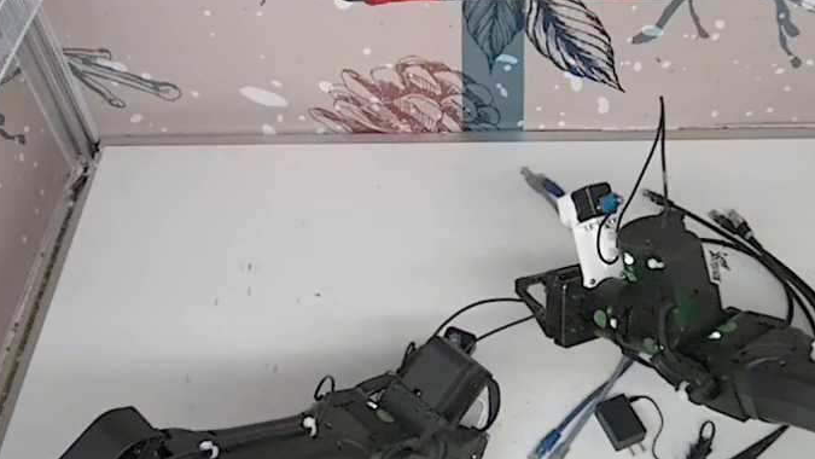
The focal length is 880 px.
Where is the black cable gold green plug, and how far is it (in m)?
(721, 219), 1.142 m
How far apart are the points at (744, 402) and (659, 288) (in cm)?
10.9
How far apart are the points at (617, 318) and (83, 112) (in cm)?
85.6
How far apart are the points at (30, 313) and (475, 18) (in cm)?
68.8
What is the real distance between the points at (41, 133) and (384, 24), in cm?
49.5
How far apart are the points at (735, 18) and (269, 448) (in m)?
0.883
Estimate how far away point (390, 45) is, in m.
1.192
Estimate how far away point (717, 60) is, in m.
1.210
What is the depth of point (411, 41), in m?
1.190
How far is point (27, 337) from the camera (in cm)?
109.4
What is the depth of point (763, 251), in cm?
111.1
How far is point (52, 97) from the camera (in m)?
1.205
